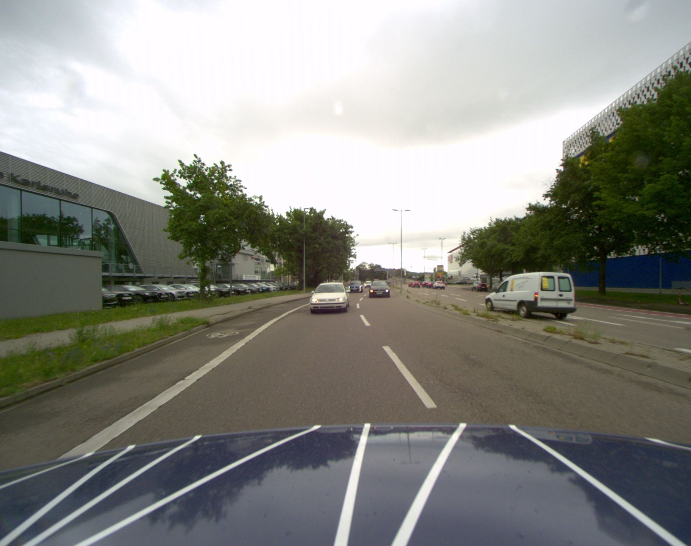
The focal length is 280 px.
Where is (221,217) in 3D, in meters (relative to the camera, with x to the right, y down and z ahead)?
(-6.76, -3.05, 16.39)

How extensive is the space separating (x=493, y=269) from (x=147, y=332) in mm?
59938

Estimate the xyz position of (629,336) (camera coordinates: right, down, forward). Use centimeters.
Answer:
(798, 178, 723)

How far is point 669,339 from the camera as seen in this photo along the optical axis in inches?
274

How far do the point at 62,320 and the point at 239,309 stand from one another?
689cm

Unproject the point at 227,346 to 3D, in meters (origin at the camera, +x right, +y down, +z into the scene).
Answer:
(-3.06, 1.95, 7.65)

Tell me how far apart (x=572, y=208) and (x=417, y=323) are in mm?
26766

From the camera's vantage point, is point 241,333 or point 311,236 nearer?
point 241,333

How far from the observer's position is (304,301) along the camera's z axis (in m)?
22.9

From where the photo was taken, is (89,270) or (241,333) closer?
(241,333)

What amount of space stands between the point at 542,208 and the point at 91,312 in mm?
37449

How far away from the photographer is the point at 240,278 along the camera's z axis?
5915 cm

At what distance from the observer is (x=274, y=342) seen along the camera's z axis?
7839 mm

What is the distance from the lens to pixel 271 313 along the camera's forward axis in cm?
1506

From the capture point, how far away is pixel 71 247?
42.5 m

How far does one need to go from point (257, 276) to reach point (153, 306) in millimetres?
48761

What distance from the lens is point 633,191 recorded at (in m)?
19.1

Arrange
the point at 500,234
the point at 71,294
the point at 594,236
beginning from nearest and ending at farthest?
the point at 71,294
the point at 594,236
the point at 500,234

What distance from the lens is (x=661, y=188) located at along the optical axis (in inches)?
592

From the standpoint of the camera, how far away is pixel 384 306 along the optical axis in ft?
52.6

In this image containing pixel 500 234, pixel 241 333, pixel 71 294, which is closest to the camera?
pixel 241 333

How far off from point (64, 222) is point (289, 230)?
3695 centimetres

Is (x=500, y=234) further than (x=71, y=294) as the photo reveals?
Yes
